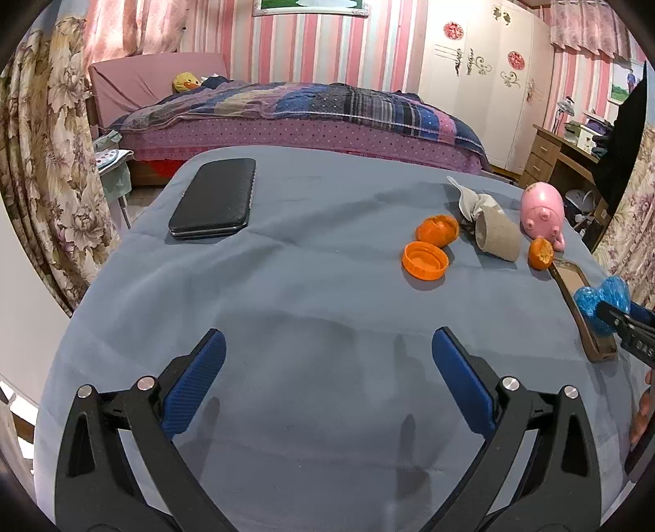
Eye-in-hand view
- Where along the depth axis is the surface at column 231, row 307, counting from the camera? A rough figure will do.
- About 16 cm
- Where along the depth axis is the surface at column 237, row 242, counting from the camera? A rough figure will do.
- About 19 cm
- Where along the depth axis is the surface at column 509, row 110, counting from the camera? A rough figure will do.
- About 178 cm
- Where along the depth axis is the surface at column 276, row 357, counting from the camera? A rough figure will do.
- About 14 cm
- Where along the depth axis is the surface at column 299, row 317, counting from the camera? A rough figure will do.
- About 16 cm
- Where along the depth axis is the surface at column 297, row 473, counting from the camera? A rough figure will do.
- About 9 cm
